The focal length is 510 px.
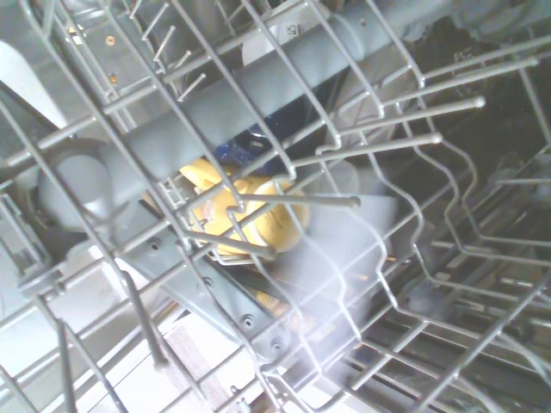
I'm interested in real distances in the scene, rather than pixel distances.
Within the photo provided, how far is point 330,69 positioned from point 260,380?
182 millimetres

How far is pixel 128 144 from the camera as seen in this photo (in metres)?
0.251

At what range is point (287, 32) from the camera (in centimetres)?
56.2

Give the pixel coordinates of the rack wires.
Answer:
(284,77)

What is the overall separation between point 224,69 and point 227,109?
0.068 feet

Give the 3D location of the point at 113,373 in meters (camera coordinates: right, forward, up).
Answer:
(-0.216, 0.662, -0.209)

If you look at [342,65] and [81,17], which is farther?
[81,17]

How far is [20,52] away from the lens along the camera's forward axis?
1.928 ft

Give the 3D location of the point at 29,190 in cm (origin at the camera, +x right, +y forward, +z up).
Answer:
(-12.2, 25.0, 0.9)

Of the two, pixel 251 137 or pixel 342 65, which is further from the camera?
pixel 251 137

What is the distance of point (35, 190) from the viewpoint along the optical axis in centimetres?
25.2

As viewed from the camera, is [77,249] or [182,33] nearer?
[77,249]

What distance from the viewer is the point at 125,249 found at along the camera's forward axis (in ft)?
0.792

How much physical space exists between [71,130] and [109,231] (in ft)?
0.176

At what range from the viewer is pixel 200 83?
62.2cm

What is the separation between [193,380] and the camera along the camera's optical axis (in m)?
0.269

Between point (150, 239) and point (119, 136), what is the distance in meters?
0.066

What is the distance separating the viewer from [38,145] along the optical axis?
240mm
